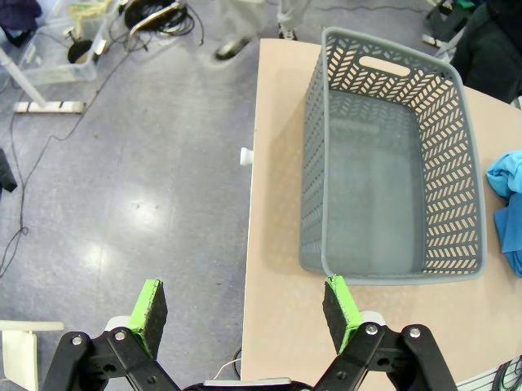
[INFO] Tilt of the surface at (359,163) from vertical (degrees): 90
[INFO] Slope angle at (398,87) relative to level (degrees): 86
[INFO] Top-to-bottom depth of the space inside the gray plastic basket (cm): 11.8
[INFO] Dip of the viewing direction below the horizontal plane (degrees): 75
